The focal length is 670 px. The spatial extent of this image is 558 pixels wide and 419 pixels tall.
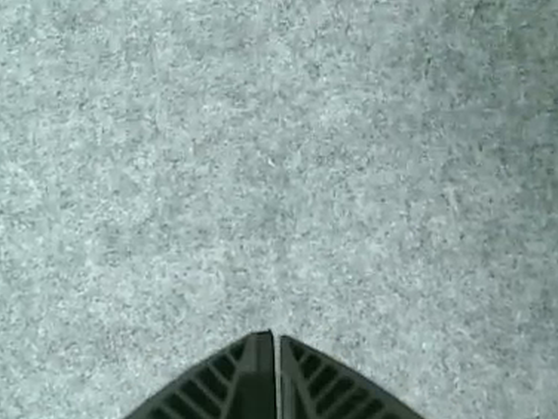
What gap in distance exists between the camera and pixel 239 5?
0.957ft

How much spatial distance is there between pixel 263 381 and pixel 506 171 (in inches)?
7.11

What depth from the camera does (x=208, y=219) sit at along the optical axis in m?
0.29

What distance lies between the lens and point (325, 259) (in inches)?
11.01

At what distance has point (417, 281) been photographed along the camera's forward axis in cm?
27.2

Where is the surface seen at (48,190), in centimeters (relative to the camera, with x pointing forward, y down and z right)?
(30.6, -0.8, -10.3)

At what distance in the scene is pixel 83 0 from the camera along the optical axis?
1.004 feet

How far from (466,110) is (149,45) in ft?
0.46

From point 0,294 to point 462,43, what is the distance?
0.23m

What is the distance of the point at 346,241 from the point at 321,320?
3.5 centimetres

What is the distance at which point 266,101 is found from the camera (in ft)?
0.94

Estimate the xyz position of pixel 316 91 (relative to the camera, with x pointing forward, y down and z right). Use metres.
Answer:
(0.284, -0.050, 0.016)

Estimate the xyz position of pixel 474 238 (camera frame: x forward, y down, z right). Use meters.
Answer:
(0.268, 0.012, 0.079)

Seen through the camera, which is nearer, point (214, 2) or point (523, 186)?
point (523, 186)

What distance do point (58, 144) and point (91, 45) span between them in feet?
0.15

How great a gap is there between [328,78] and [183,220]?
8.7 cm

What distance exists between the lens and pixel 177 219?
293 mm

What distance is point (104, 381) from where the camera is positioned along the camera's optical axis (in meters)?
0.30

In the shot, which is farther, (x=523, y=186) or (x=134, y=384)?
(x=134, y=384)

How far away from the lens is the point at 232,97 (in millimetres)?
290
